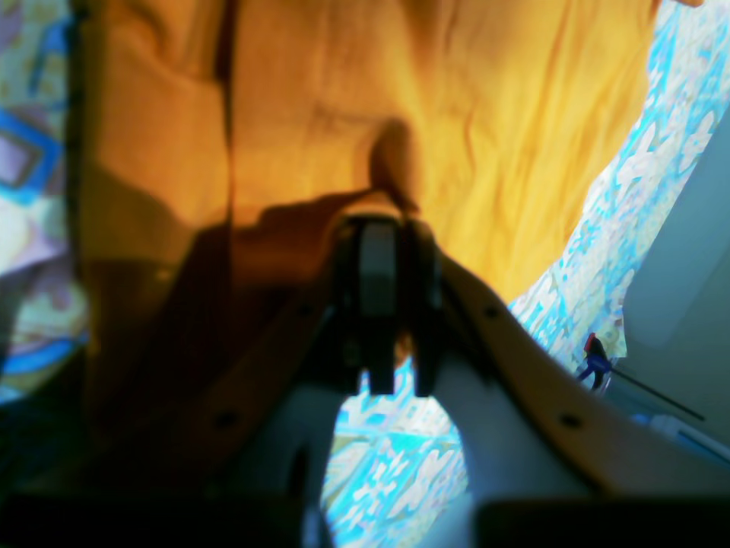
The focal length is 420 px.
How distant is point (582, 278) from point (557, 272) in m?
0.101

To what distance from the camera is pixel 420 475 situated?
34.2 centimetres

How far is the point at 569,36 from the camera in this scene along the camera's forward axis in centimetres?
16.2

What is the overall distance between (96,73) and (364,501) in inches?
10.96

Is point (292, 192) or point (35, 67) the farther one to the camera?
point (292, 192)

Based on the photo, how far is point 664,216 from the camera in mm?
606

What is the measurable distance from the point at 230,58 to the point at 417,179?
2.37 inches

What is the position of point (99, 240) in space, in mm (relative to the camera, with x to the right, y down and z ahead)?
(-54, -7, 88)

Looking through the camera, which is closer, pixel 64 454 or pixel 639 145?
pixel 64 454

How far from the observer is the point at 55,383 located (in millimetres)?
102

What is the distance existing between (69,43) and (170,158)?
0.079 ft

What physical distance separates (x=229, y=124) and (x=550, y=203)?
0.666 ft

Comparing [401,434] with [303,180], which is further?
[401,434]

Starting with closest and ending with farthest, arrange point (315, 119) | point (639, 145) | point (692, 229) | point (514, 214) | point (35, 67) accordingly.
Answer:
point (35, 67), point (315, 119), point (514, 214), point (639, 145), point (692, 229)

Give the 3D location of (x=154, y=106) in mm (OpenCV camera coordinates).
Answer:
(-39, -31, 80)

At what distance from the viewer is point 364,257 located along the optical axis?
93 mm

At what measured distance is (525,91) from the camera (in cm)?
16.0

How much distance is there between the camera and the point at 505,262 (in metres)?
0.233

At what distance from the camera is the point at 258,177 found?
0.334ft

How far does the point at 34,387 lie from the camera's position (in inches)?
3.90

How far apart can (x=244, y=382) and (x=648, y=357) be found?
81.2 cm

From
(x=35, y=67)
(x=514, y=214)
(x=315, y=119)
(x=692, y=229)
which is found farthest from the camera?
(x=692, y=229)

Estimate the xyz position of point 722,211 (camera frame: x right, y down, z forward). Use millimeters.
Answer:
(520, -91, 568)
